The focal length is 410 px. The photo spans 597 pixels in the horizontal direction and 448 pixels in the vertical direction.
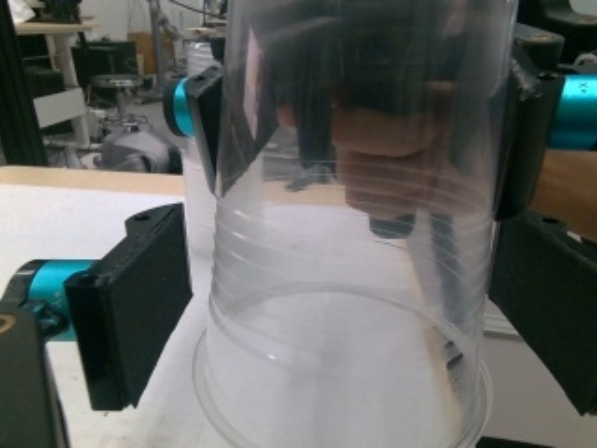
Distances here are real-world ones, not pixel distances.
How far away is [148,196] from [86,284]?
1.536 feet

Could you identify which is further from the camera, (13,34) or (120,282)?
(13,34)

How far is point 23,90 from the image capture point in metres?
1.150

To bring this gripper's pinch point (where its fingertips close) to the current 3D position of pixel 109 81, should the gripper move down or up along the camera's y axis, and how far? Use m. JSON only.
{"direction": "up", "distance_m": 0.943}

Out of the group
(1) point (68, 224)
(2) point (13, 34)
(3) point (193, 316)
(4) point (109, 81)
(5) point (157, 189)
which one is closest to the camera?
(3) point (193, 316)

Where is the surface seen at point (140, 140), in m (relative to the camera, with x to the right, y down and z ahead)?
(-0.838, -0.442, 2.157)

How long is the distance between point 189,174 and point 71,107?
244.9cm

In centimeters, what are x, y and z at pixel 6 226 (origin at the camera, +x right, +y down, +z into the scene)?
(-30.4, 0.3, 42.1)

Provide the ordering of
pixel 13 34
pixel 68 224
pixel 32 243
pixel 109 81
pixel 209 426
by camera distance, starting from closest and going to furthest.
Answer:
pixel 209 426, pixel 32 243, pixel 68 224, pixel 13 34, pixel 109 81

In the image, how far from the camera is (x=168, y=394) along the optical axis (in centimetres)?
24.7

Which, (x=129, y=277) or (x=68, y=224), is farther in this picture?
(x=68, y=224)

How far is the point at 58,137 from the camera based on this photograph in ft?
8.358

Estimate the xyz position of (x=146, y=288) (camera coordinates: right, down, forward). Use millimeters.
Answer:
(-30, 13, 80)

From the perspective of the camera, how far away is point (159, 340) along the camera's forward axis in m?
0.086

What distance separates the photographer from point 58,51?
2.531m

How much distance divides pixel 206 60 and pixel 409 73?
0.278 m

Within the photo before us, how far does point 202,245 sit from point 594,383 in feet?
1.120

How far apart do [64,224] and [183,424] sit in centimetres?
29.4

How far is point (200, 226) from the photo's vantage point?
14.50 inches

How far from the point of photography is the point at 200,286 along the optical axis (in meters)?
0.345

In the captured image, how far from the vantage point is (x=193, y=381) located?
256mm

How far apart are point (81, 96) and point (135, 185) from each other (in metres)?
2.296

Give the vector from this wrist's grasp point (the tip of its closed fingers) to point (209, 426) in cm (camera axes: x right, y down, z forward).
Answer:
(-6.1, 10.7, 11.5)

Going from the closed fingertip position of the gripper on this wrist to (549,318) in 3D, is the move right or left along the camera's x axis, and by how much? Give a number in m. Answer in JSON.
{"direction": "right", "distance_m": 0.040}

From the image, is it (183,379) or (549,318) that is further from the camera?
(183,379)

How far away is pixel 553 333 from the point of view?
81 mm

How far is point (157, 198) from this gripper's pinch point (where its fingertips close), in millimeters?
431
